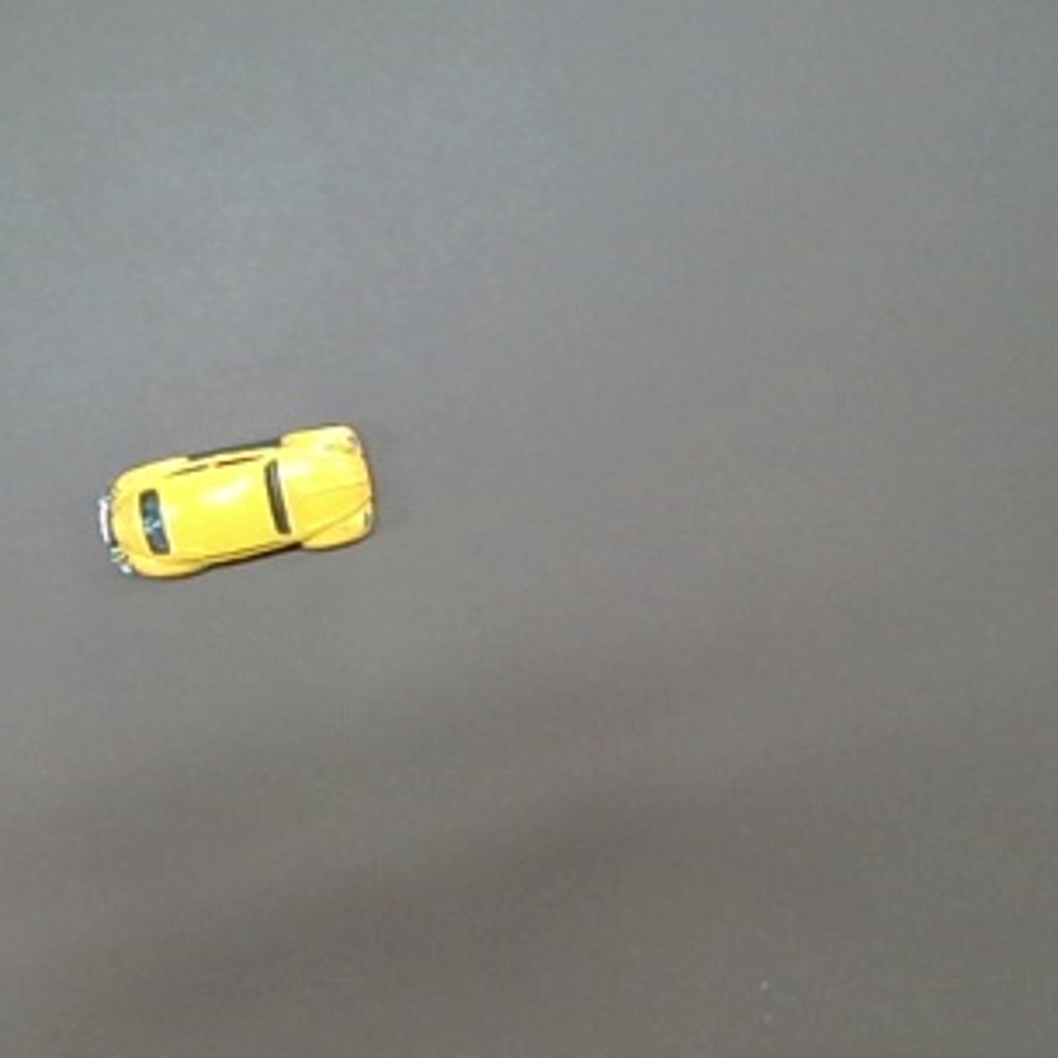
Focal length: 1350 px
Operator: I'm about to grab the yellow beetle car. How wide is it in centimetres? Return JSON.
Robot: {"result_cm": 4.5}
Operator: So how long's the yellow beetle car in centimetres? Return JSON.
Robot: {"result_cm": 11.1}
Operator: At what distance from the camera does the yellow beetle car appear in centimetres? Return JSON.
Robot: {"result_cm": 52.9}
